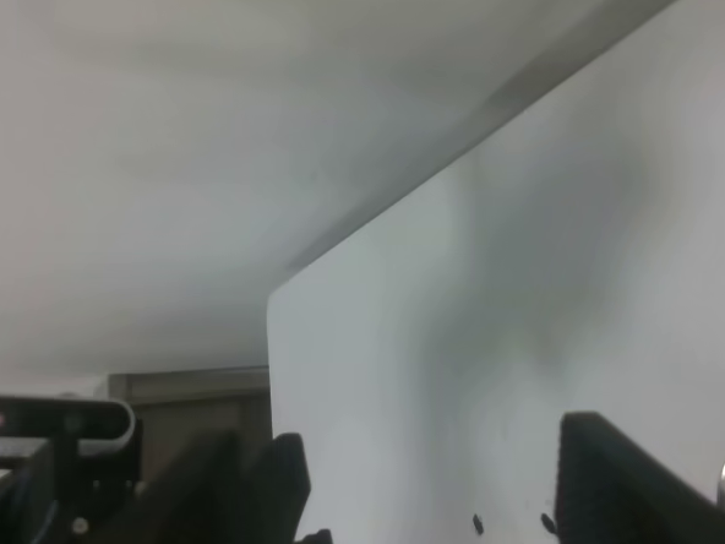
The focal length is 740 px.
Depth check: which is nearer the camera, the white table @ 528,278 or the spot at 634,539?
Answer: spot at 634,539
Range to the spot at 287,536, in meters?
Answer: 0.11
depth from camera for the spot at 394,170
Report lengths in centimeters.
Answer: 54
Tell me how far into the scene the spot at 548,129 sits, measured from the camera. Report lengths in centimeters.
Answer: 40
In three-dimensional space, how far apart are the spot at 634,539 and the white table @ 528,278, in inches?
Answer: 13
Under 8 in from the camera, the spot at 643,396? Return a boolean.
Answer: False
